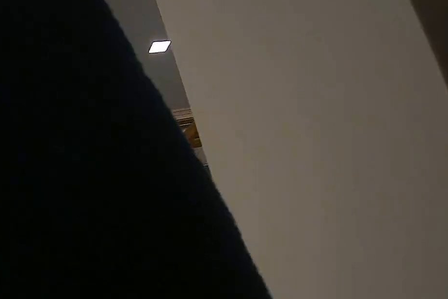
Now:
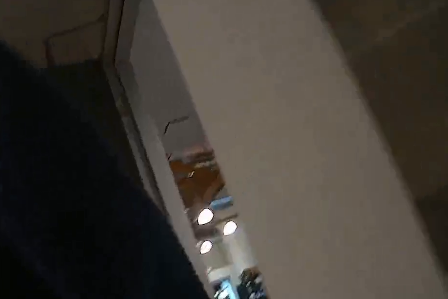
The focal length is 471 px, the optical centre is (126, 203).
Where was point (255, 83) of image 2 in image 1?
out of view
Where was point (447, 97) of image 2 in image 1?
out of view
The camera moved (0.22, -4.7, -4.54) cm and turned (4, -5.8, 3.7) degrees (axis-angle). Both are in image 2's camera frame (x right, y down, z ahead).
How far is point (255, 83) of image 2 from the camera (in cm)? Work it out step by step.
Same point in image 1: out of view, so can't triangulate
Estimated depth ≈ 39.3 cm
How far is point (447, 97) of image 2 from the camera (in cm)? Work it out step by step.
Same point in image 1: out of view, so can't triangulate
Estimated depth ≈ 16.2 cm
